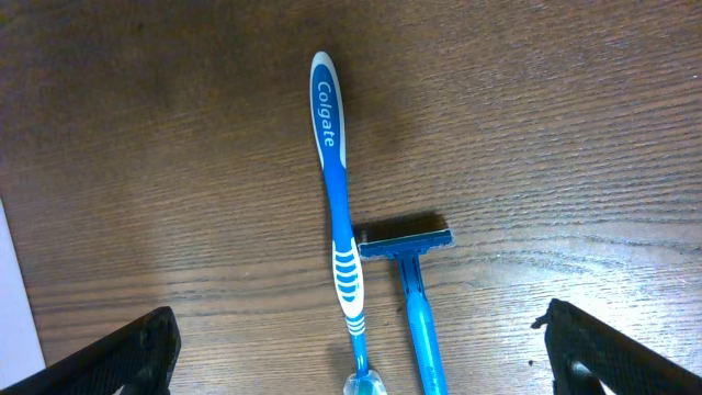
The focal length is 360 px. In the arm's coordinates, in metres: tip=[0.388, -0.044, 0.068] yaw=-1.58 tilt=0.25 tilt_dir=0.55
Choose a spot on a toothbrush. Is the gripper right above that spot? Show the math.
Toothbrush: pixel (342, 250)
Going straight down, the gripper lands at: (368, 243)
Gap right in the picture ~ -0.012 m
Gap up in the picture ~ -0.003 m
Picture right, in the arm's axes = (cos(yaw), sin(yaw)) = (cos(-1.58), sin(-1.58)) = (-0.009, -1.000)
Picture up, in the arm's axes = (-sin(yaw), cos(yaw)) = (1.000, -0.009)
Move = gap right * picture right + gap up * picture up = -0.012 * (-0.009, -1.000) + (-0.003) * (1.000, -0.009) = (-0.003, 0.012) m
Goal = tip + move = (0.388, -0.044) + (-0.003, 0.012) = (0.385, -0.032) m
Length of the move = sqrt((-0.003)**2 + 0.012**2) = 0.012 m
Lined up (within 0.02 m)? 0.012 < 0.02, so yes
